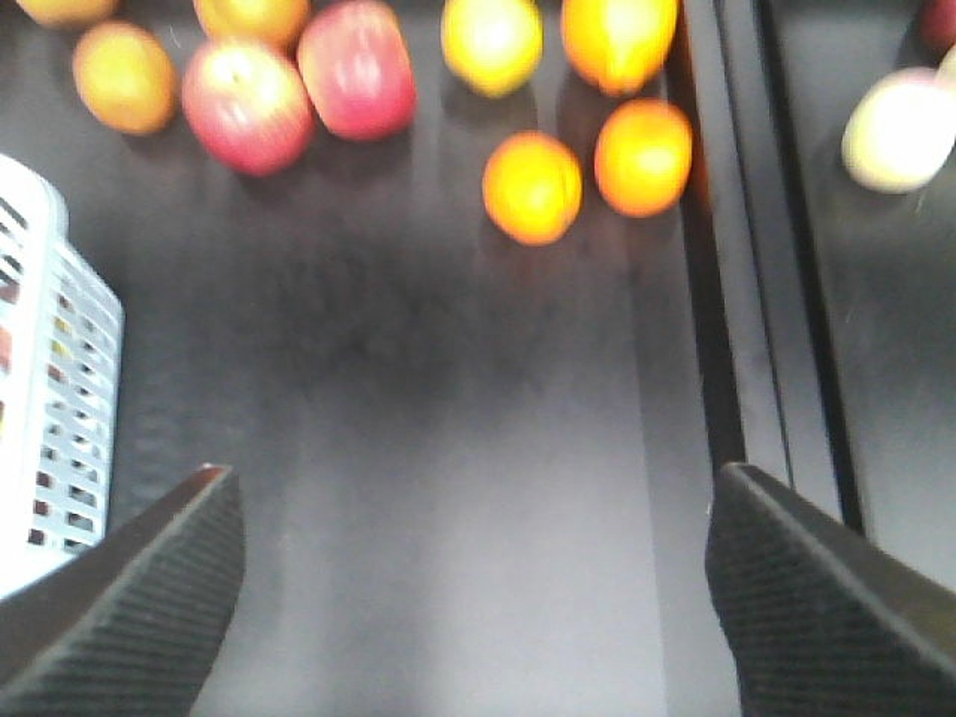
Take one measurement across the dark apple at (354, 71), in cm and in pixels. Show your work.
Physical size: about 8.1 cm
Edges: (307, 87), (408, 53)
Size in pixels = sqrt((408 - 307)^2 + (87 - 53)^2) = 107 px
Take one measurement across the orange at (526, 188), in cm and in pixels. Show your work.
Physical size: about 7.2 cm
Edges: (483, 188), (580, 188)
Size in pixels = 580 - 483 = 97 px
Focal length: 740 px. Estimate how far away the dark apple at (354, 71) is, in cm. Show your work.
Depth = focal length * physical size / size in pixels = 740 * 8.1 / 107 = 56.0 cm
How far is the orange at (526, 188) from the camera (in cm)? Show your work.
Depth = focal length * physical size / size in pixels = 740 * 7.2 / 97 = 54.9 cm
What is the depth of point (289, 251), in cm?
59.3
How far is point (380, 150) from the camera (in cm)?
62.6
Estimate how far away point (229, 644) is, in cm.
48.6
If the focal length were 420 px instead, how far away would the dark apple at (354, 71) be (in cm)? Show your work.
Depth = focal length * physical size / size in pixels = 420 * 8.1 / 107 = 31.8 cm
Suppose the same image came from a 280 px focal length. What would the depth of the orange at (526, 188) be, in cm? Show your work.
Depth = focal length * physical size / size in pixels = 280 * 7.2 / 97 = 20.8 cm
